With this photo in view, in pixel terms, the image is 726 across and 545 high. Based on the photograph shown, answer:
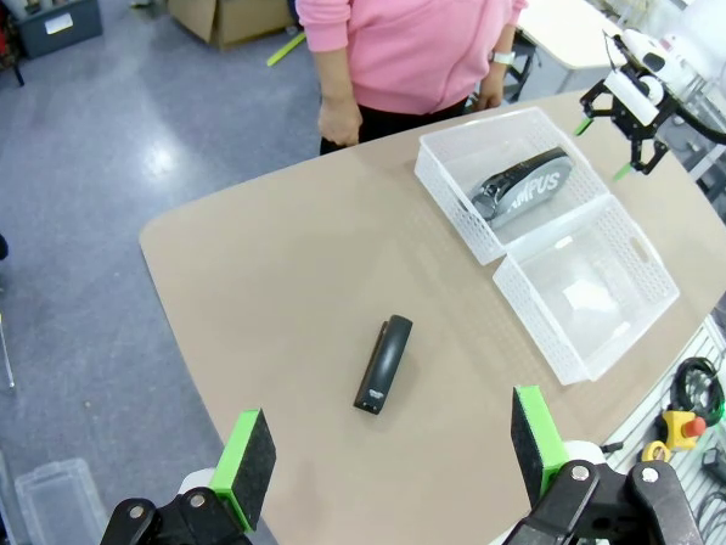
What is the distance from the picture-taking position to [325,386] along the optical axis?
1.716 feet

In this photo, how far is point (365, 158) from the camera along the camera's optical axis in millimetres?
696

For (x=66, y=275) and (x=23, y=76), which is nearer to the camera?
(x=66, y=275)

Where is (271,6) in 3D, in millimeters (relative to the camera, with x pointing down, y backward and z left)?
(-1397, -1996, 472)

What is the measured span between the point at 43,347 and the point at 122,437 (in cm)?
45.4

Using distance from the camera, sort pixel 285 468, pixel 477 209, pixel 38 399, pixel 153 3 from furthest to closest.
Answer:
1. pixel 153 3
2. pixel 38 399
3. pixel 477 209
4. pixel 285 468

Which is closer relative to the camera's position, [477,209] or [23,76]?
[477,209]

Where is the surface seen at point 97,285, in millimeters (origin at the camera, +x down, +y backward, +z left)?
(41, -1410, 966)

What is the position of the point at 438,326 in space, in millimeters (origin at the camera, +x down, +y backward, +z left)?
(73, -588, -102)

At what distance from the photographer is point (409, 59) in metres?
0.75

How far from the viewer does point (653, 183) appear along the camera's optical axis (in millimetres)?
854

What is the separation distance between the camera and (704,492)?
2.204ft

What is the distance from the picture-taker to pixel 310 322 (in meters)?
0.56

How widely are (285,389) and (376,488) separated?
0.16 m

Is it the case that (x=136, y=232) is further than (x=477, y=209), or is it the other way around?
(x=136, y=232)

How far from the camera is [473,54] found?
0.78 metres

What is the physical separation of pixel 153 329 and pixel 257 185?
992mm

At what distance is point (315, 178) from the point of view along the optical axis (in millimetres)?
660

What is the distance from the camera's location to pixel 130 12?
220.3 cm

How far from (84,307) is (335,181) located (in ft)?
3.98

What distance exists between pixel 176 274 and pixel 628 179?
0.90m

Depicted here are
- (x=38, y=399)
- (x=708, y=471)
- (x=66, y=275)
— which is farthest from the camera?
(x=66, y=275)

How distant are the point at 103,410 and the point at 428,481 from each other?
1199mm
